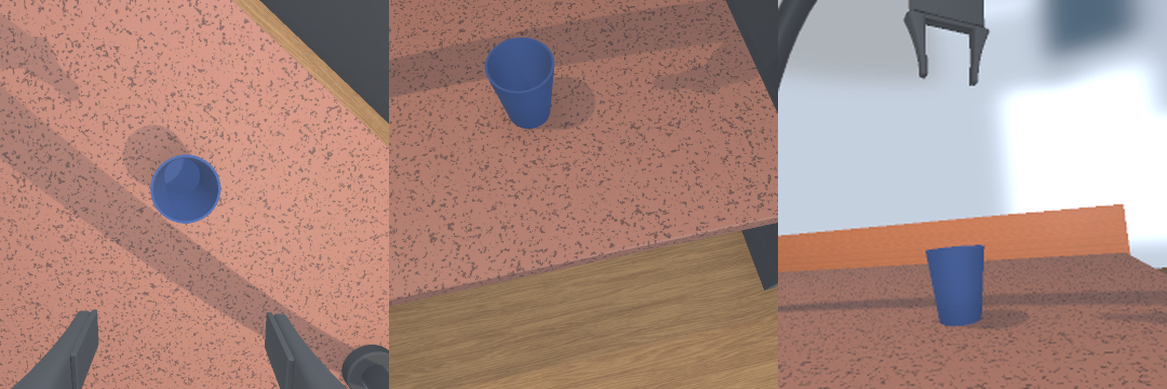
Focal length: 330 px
From the lens, the spot at pixel (108, 115) is about 0.45 m away.
Straight-line distance, the cup at (185, 188) to the spot at pixel (232, 174): 0.07 m.
The segment joining the spot at pixel (192, 211) and the spot at pixel (118, 62) has a length of 0.22 m.
The vector from the spot at pixel (68, 69) to the spot at pixel (108, 115) has a length of 0.08 m.
In the real scene, the spot at pixel (222, 367) and the spot at pixel (218, 167) are separated by 0.34 m, point to point.
The distance between the lens and the cup at (185, 188) is 0.48 m.
